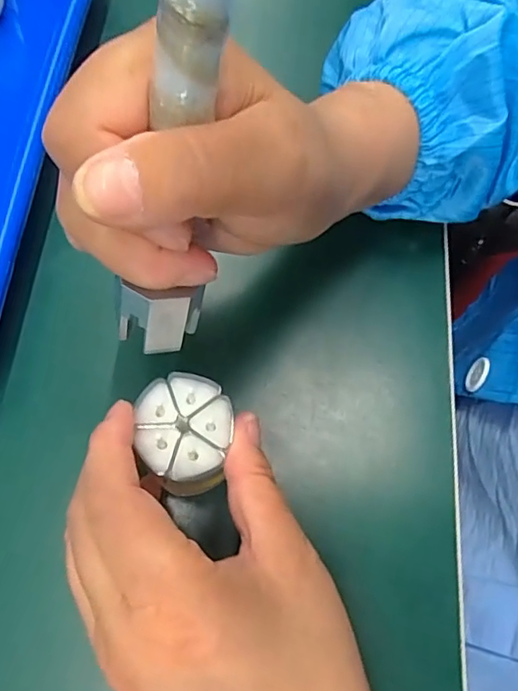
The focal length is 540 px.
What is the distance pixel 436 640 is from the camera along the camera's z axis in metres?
0.238

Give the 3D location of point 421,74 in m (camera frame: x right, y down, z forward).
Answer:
(0.067, -0.113, 0.232)

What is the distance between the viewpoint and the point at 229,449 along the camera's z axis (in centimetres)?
19.9

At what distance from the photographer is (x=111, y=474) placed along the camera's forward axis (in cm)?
16.6

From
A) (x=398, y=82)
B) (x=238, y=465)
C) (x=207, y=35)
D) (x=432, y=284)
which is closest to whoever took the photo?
(x=207, y=35)

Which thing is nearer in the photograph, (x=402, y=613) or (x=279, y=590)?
(x=279, y=590)

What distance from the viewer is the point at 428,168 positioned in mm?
245

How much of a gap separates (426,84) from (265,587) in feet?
0.675

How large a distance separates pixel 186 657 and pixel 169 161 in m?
0.129

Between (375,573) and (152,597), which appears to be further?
(375,573)

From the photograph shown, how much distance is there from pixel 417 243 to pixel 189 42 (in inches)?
8.02

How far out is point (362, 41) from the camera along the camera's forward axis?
257mm

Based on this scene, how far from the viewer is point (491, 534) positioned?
0.276m

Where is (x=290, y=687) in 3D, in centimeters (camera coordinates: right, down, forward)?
(0.9, 9.6, 14.9)

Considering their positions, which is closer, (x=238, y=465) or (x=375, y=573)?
(x=238, y=465)

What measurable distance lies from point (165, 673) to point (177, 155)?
0.136 metres

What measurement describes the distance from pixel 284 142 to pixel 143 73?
0.130ft

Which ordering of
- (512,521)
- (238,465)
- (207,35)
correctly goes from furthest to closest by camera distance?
(512,521), (238,465), (207,35)

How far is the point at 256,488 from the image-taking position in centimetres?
19.0

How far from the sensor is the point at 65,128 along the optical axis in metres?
0.132

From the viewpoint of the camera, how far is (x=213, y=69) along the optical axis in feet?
0.422

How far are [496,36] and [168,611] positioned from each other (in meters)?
0.241

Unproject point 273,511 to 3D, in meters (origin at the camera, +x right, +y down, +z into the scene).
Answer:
(0.005, 0.057, 0.185)
